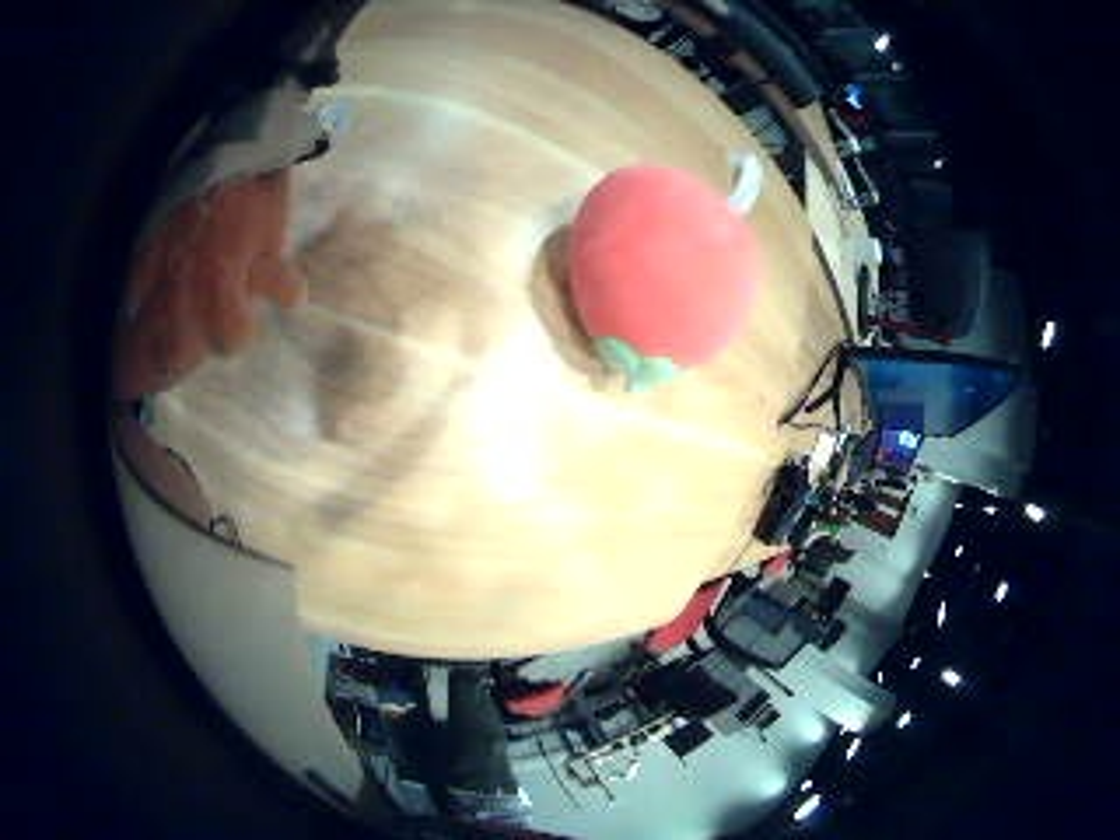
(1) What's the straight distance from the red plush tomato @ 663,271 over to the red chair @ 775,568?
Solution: That's roughly 2.213 m.
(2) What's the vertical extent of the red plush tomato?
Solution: I'd say 0.091 m.
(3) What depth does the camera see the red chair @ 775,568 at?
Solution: I'd say 1.307 m.
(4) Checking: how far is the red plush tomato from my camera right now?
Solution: Somewhere near 0.108 m.
